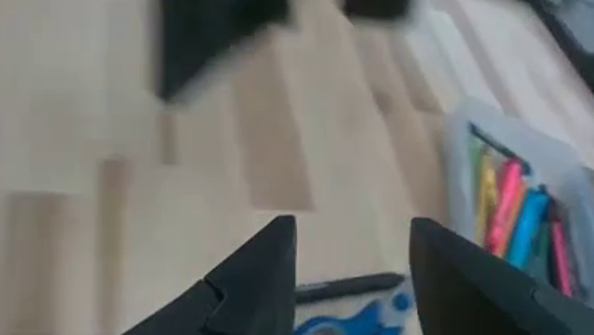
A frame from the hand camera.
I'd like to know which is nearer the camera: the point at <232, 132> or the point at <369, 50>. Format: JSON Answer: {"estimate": "point at <232, 132>"}
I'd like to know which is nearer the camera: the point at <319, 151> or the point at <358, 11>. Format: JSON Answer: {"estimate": "point at <358, 11>"}
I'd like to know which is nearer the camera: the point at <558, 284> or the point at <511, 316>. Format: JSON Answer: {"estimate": "point at <511, 316>"}
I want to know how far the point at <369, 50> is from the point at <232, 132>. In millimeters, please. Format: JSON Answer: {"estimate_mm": 201}
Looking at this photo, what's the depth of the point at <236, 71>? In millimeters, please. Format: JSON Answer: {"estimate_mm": 380}
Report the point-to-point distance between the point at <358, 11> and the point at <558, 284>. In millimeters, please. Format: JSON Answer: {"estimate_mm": 270}
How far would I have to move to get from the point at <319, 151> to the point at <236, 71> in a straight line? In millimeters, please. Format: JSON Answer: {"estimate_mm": 87}
